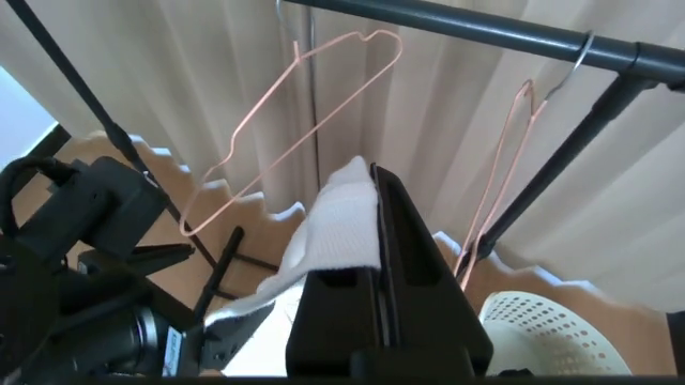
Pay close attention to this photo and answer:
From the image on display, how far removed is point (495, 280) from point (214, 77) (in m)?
1.282

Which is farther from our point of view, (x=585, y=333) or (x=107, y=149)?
(x=107, y=149)

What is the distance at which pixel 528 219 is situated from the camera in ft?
3.732

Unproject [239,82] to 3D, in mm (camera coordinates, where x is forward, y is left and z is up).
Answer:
(984, 290, 313)

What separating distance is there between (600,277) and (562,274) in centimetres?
12.4

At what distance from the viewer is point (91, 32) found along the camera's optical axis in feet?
3.416

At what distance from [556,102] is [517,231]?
0.587 meters

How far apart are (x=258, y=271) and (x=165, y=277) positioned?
14.42 inches

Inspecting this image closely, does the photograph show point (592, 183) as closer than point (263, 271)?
Yes

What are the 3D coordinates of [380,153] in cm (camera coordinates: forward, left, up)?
(104.9, -11.9, 11.9)

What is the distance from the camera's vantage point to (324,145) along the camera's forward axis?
1.076m

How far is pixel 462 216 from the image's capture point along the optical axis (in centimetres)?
126.7

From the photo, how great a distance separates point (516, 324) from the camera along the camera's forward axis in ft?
4.084

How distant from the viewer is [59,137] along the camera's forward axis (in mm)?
1716

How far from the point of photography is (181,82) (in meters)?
1.105

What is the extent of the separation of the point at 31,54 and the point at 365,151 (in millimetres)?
1286

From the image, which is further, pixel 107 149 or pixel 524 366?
pixel 107 149

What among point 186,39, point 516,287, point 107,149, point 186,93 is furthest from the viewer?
point 107,149

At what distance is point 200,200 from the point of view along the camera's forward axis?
1.582 metres

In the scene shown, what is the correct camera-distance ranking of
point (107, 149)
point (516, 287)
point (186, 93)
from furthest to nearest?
point (107, 149) → point (516, 287) → point (186, 93)

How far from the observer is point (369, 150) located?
1.082 meters

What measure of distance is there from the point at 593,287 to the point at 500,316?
18.89 inches

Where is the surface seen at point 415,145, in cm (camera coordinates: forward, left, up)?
(105.8, -22.7, 14.3)
